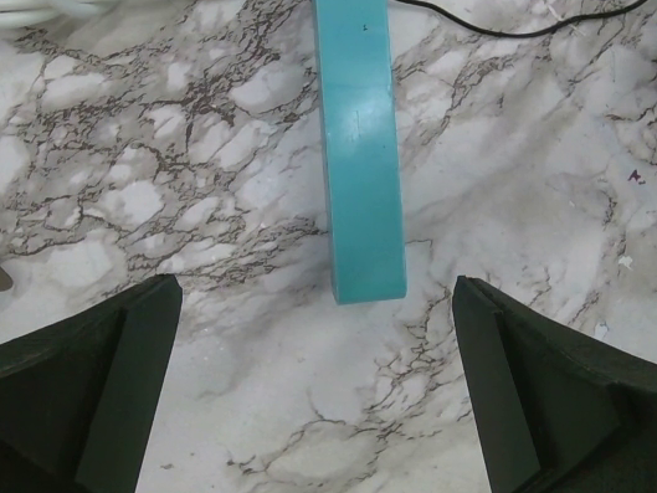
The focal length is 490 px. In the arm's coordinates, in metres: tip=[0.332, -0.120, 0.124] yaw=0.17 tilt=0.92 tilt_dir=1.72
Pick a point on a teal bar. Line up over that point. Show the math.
Teal bar: at (362, 123)
Where the gripper would land: (318, 273)
Error right in the image ~ 0.020 m
Error up in the image ~ 0.067 m
Image right, in the arm's axes = (cos(yaw), sin(yaw)) = (cos(0.17), sin(0.17)) = (0.986, 0.169)
Image up, in the arm's axes = (-sin(yaw), cos(yaw)) = (-0.169, 0.986)
Move = error right * image right + error up * image up = 0.020 * (0.986, 0.169) + 0.067 * (-0.169, 0.986) = (0.008, 0.069) m
New position = tip + move = (0.332, -0.120) + (0.008, 0.069) = (0.340, -0.051) m
Length of the move = sqrt(0.008**2 + 0.069**2) = 0.069 m
Lined up to begin with (within 0.02 m)? 0.069 >= 0.02, so no
